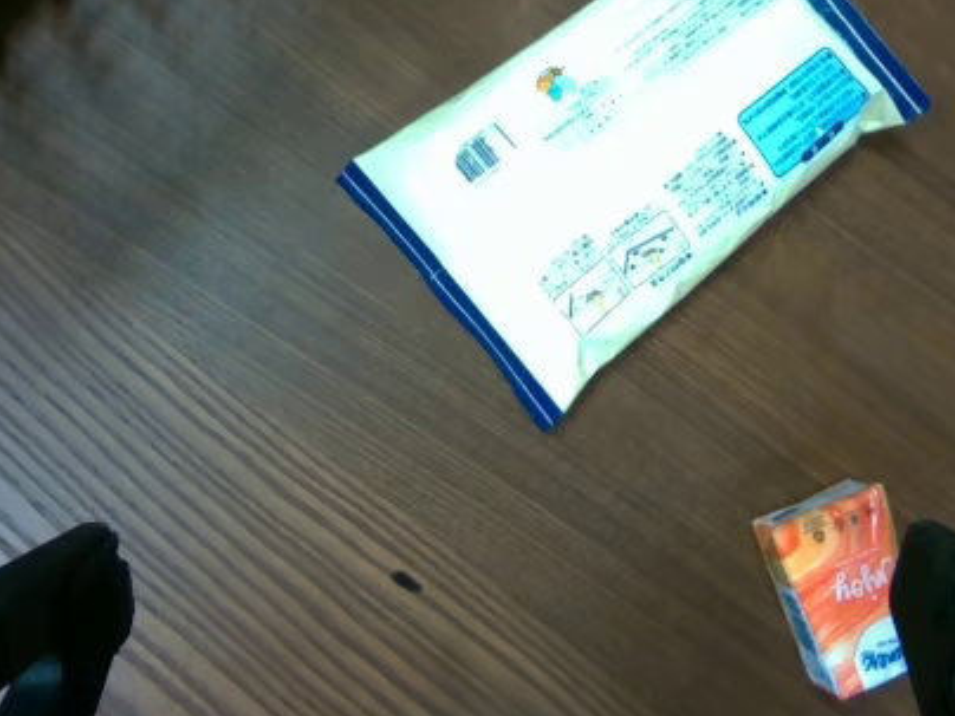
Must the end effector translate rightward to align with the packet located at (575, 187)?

yep

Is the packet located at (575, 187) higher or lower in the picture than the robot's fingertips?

higher

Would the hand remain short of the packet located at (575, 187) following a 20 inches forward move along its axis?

nope

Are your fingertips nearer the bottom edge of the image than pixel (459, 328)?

yep

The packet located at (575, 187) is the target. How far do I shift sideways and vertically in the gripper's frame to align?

right by 1.1 inches; down by 1.2 inches

